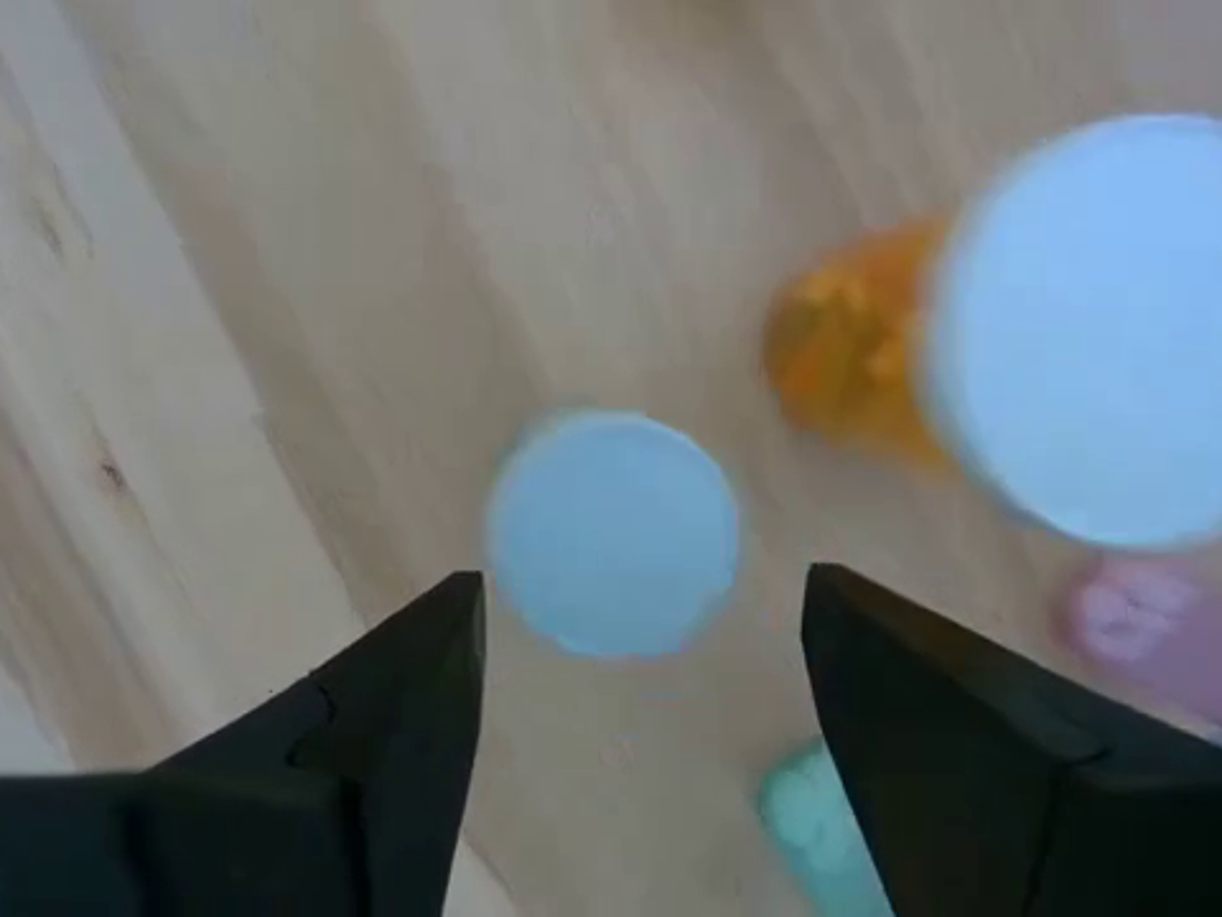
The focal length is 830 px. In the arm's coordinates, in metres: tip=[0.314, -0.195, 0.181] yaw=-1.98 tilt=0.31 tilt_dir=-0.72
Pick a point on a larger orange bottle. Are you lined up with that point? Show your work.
Larger orange bottle: at (1129, 332)
Spot straight below the gripper: (644, 601)
Gap right in the image ≈ 0.041 m
Gap up in the image ≈ 0.033 m
Image right, in the arm's axes = (cos(yaw), sin(yaw)) = (cos(-1.98), sin(-1.98)) = (-0.398, -0.917)
Image up, in the arm's axes = (-sin(yaw), cos(yaw)) = (0.917, -0.398)
Move = gap right * image right + gap up * image up = 0.041 * (-0.398, -0.917) + 0.033 * (0.917, -0.398) = (0.014, -0.051) m
Goal = tip + move = (0.314, -0.195) + (0.014, -0.051) = (0.328, -0.246) m
Length of the move = sqrt(0.014^2 + (-0.051)^2) = 0.053 m
Lined up (within 0.02 m)? 0.053 >= 0.02, so no
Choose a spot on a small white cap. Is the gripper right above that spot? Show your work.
Small white cap: at (614, 533)
Spot straight below the gripper: (644, 601)
Gap right in the image ≈ -0.008 m
Gap up in the image ≈ 0.013 m
Image right, in the arm's axes = (cos(yaw), sin(yaw)) = (cos(-1.98), sin(-1.98)) = (-0.398, -0.917)
Image up, in the arm's axes = (-sin(yaw), cos(yaw)) = (0.917, -0.398)
Move = gap right * image right + gap up * image up = -0.008 * (-0.398, -0.917) + 0.013 * (0.917, -0.398) = (0.015, 0.002) m
Goal = tip + move = (0.314, -0.195) + (0.015, 0.002) = (0.329, -0.193) m
Length of the move = sqrt(0.015^2 + 0.002^2) = 0.015 m
Lined up (within 0.02 m)? 0.015 < 0.02, so yes
